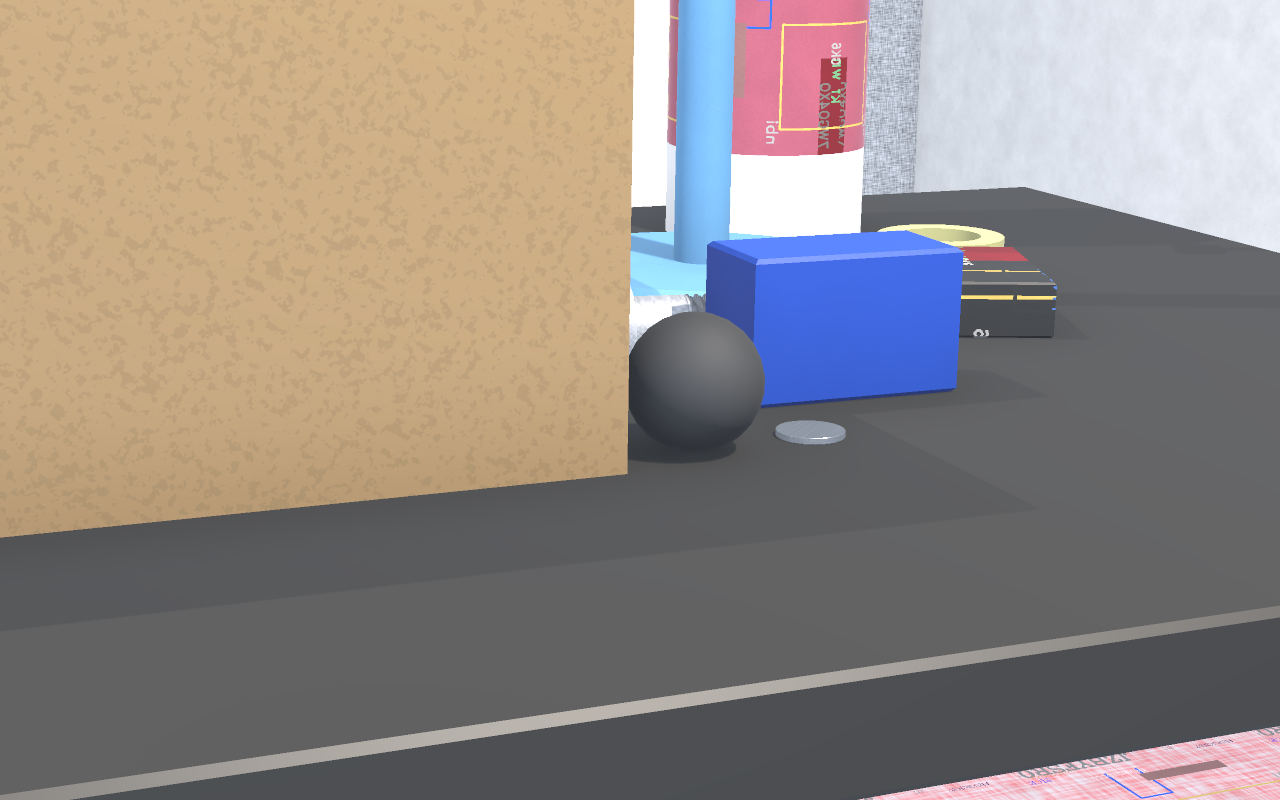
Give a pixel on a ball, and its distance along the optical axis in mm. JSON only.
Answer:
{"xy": [695, 382], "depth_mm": 592}

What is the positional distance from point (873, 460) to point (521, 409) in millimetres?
104

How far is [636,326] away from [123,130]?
8.43 inches

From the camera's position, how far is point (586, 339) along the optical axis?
57.8 centimetres

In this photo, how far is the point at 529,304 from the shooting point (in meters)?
0.569

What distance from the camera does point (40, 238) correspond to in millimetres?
516

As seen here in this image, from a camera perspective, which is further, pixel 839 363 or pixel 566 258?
pixel 839 363

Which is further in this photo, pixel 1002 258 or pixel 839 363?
pixel 1002 258

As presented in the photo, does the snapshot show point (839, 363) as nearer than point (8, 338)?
No

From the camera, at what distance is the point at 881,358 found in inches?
26.59

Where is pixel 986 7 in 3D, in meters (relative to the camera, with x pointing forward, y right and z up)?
(4.410, 0.706, 0.799)

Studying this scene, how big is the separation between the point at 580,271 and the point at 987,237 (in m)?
0.327

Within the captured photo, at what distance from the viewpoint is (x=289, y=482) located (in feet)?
1.819

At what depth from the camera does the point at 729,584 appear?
504 millimetres

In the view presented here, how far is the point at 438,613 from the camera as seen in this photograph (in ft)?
1.579

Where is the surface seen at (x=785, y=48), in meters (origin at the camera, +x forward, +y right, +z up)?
(0.916, 0.062, 0.149)

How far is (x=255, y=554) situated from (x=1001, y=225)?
563 millimetres

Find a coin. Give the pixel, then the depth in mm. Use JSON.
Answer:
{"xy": [810, 432], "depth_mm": 630}

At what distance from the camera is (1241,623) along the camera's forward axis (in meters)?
0.490
